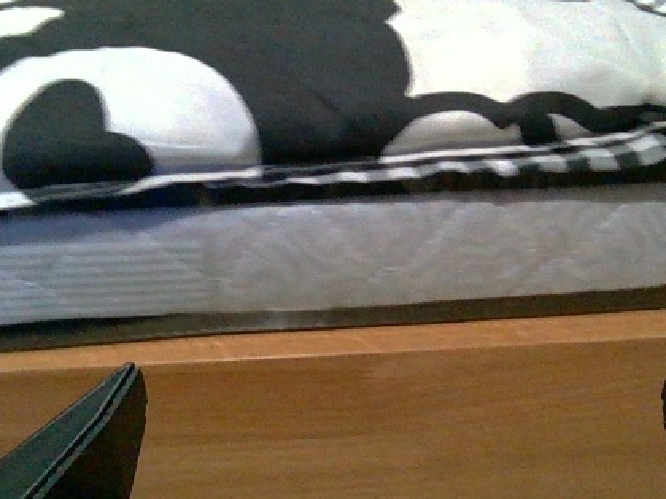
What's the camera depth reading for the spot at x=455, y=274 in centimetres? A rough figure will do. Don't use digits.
twenty-seven centimetres

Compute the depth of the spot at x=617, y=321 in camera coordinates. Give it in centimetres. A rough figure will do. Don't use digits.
twenty-seven centimetres

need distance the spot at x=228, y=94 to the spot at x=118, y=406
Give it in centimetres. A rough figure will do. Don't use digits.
sixteen centimetres

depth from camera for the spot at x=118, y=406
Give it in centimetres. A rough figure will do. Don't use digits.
nine centimetres

